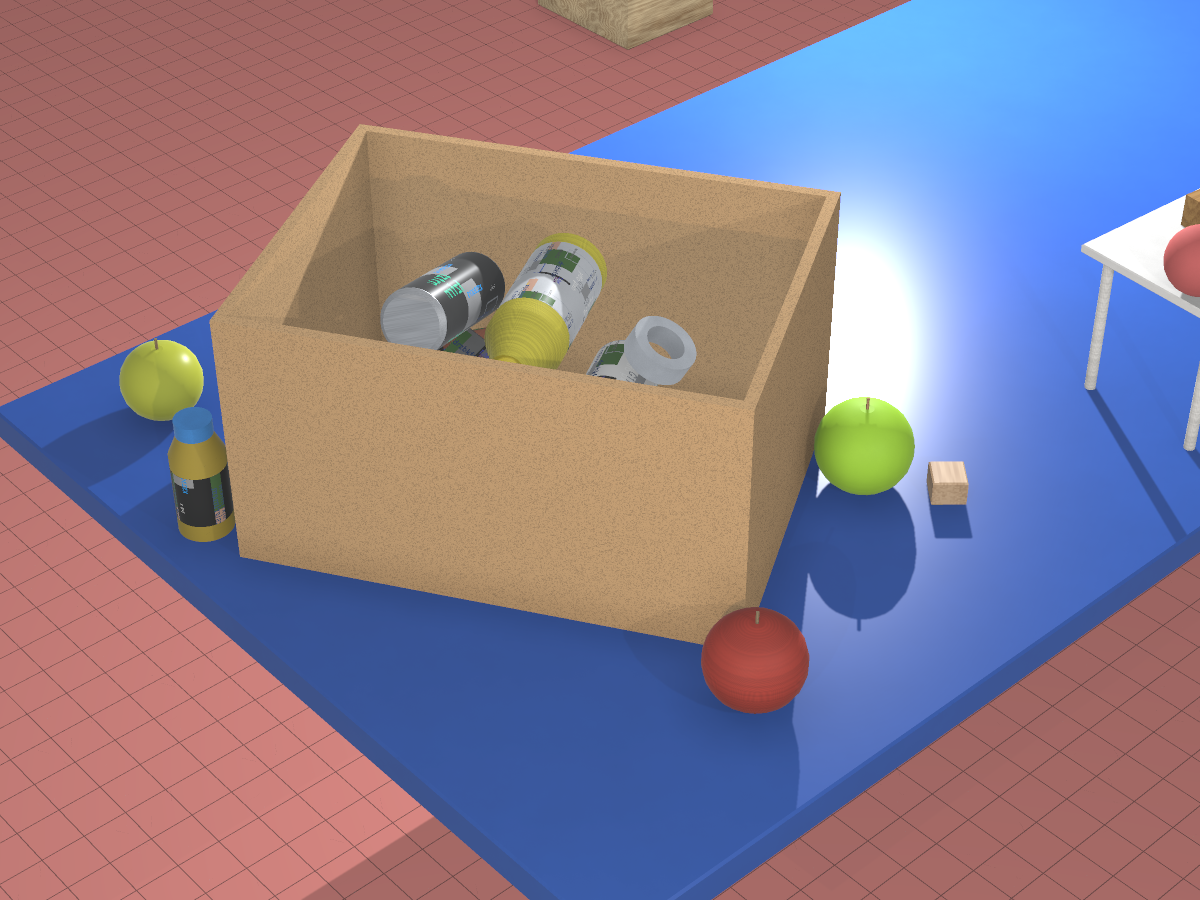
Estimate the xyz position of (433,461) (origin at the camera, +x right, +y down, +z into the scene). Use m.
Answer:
(-0.121, 0.008, 1.628)

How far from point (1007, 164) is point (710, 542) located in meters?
0.782

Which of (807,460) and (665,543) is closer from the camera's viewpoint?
(665,543)

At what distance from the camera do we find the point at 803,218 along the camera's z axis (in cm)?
176.2

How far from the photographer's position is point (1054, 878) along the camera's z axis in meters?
2.531

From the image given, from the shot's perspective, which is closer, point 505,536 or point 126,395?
point 505,536

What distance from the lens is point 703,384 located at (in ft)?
6.184

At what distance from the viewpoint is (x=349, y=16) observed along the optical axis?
4258 millimetres

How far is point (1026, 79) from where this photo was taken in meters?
2.362

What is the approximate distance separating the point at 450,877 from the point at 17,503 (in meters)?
0.927

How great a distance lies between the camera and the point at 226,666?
9.238 feet

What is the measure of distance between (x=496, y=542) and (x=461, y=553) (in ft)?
0.107

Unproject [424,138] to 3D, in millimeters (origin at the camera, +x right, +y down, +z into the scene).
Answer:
(-142, -252, 1819)

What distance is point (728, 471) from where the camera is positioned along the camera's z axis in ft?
5.109

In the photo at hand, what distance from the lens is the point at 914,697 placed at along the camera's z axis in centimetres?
161.4

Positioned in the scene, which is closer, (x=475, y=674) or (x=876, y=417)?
(x=475, y=674)

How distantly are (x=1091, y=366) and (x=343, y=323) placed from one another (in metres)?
0.630
